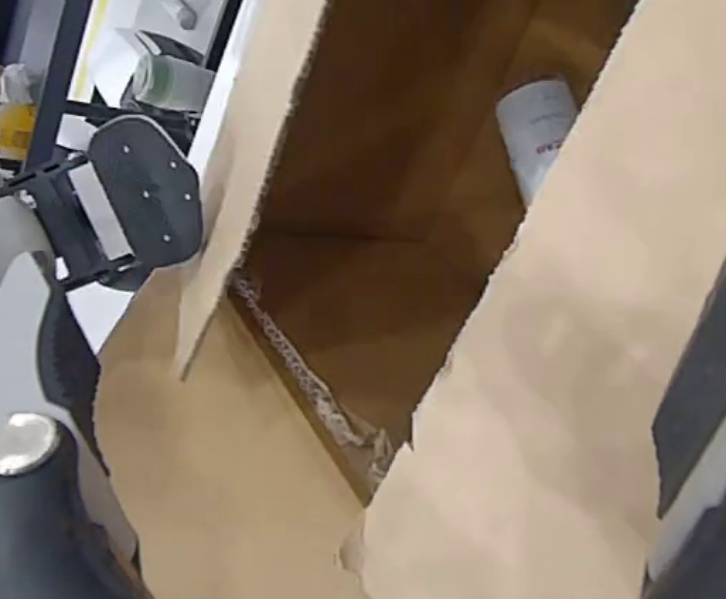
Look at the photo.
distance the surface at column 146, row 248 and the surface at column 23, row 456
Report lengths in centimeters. 20.3 cm
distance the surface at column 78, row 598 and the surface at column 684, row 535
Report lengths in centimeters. 6.2 cm
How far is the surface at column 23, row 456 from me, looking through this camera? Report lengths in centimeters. 8.0 cm
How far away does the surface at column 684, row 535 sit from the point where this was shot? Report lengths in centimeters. 7.5 cm
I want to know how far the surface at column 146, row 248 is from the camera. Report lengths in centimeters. 27.4 cm
